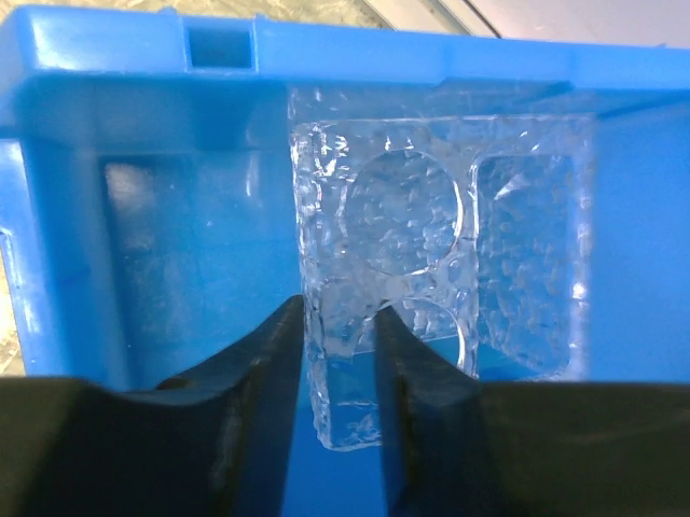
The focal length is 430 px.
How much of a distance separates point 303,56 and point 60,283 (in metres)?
0.10

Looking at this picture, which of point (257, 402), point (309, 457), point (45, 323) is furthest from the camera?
point (309, 457)

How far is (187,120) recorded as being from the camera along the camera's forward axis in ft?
0.37

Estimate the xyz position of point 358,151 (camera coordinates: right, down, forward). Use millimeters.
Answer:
(2, -31, 125)

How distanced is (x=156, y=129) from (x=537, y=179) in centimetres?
13.1

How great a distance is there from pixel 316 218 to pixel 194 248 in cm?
8.2

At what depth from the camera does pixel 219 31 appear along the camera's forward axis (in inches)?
3.01

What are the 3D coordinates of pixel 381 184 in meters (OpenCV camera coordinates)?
(0.009, -0.023, 0.133)

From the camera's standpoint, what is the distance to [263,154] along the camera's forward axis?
0.611 feet

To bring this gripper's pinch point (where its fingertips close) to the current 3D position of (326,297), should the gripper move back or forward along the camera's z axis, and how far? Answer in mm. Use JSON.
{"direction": "back", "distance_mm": 18}

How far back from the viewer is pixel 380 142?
0.13 m

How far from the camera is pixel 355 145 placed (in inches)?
4.89

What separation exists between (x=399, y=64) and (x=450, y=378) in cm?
6.4

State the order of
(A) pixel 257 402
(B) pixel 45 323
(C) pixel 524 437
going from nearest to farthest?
(C) pixel 524 437, (A) pixel 257 402, (B) pixel 45 323

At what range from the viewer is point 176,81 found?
78mm

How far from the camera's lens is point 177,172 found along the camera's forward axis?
0.582ft

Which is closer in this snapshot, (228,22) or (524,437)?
(524,437)

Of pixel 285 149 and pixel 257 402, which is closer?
pixel 257 402

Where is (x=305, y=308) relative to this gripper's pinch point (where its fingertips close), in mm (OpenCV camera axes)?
(-9, -2, -17)

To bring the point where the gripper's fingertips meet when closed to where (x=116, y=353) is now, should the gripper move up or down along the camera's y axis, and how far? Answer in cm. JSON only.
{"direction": "down", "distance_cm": 2.1}

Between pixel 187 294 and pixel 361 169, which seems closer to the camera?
pixel 361 169

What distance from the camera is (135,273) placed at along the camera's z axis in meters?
0.18

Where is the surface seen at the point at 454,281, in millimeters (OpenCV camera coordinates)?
(33, 8, 137)

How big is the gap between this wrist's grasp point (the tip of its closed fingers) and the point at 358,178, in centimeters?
4.7

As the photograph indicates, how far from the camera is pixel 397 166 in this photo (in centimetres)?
13.2

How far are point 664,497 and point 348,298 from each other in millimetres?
106

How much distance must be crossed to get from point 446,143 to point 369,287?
1.96 inches
